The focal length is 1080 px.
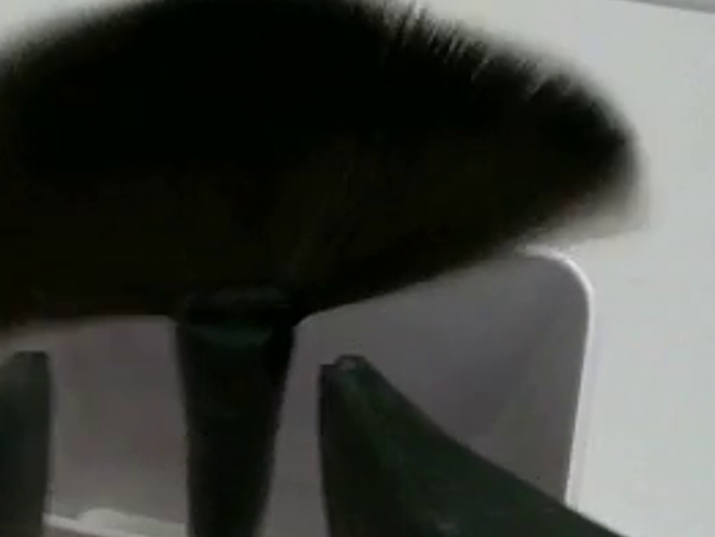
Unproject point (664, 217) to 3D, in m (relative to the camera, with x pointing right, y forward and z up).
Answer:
(0.092, 0.342, 0.016)

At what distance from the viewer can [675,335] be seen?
31.8 centimetres

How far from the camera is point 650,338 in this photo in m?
0.317

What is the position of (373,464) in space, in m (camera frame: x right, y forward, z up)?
(0.001, 0.114, -0.020)

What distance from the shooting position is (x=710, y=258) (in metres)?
0.335

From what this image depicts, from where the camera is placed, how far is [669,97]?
0.372 meters

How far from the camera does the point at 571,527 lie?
0.092 meters

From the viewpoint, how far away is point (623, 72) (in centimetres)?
37.5

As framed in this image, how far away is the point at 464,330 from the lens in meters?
0.182

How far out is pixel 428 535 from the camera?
90 millimetres

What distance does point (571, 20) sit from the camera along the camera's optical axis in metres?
0.387
